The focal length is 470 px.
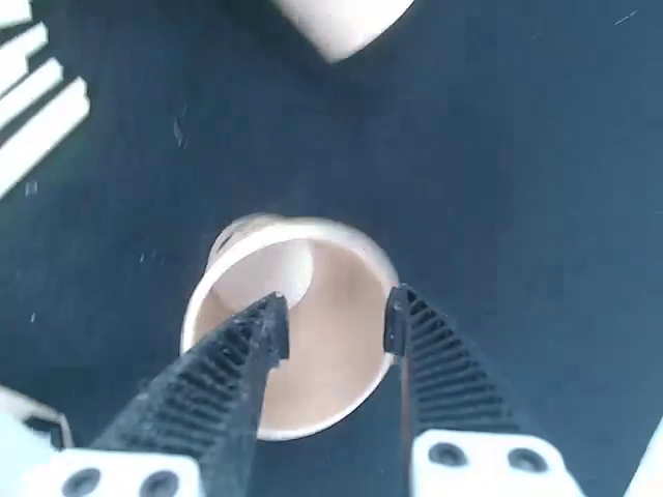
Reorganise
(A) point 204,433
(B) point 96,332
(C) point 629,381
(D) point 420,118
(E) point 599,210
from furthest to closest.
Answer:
(C) point 629,381, (E) point 599,210, (D) point 420,118, (B) point 96,332, (A) point 204,433

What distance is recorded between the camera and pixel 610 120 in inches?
11.98

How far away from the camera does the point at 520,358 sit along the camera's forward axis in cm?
31.8

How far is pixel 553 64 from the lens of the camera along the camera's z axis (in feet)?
0.92

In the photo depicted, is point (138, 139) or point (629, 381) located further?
point (629, 381)

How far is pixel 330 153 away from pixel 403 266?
0.259 ft

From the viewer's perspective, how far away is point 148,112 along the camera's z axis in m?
0.21

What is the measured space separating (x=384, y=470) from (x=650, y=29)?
33.0 cm

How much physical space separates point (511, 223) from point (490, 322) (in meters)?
0.07

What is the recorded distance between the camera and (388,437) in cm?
29.2

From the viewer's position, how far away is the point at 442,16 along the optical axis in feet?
0.82

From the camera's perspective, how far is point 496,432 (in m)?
0.08

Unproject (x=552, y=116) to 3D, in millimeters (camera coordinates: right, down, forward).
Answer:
(138, -76, 288)

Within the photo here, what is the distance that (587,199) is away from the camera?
310 mm

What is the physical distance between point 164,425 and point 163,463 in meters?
0.01

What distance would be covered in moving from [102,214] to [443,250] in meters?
0.18

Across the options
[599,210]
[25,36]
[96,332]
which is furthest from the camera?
[599,210]

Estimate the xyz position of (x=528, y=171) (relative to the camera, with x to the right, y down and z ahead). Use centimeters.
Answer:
(12.5, -4.3, 29.0)

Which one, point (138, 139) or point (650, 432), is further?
point (650, 432)

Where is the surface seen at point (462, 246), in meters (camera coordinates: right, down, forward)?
(0.083, 0.003, 0.284)

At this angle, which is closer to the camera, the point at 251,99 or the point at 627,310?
the point at 251,99

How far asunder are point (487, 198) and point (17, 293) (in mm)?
248

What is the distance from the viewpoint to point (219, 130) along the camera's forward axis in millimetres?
221
